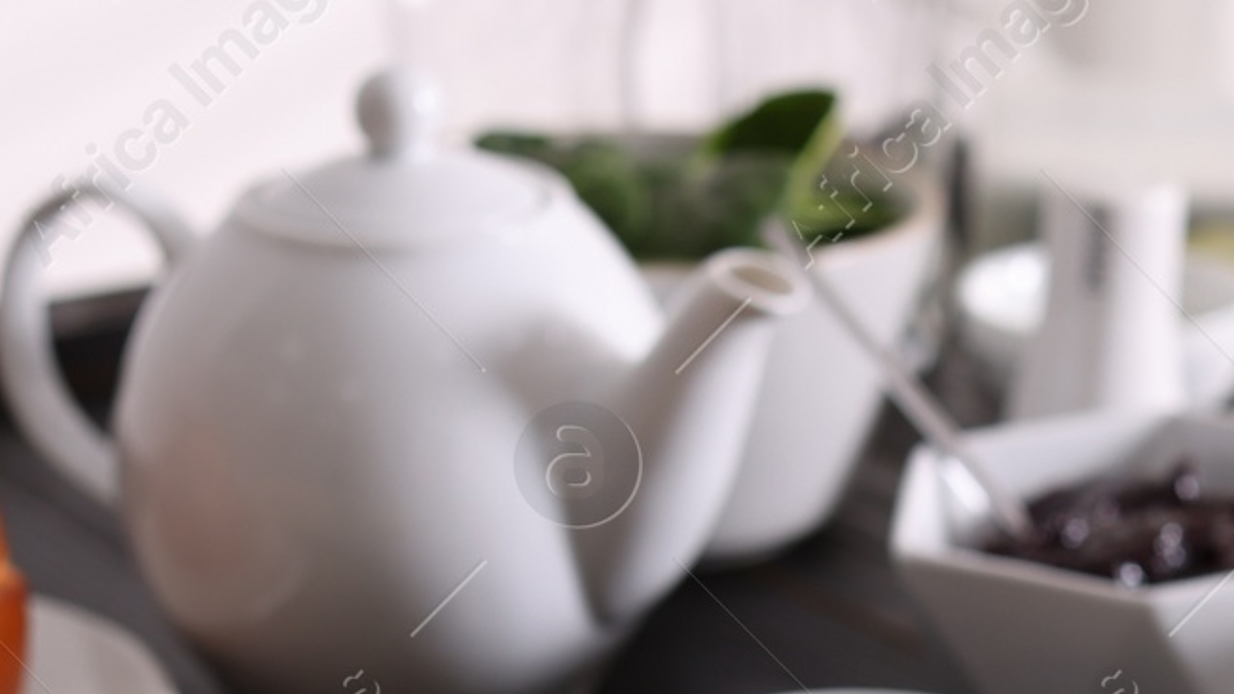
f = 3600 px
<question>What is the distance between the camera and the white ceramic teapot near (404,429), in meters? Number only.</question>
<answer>0.882</answer>
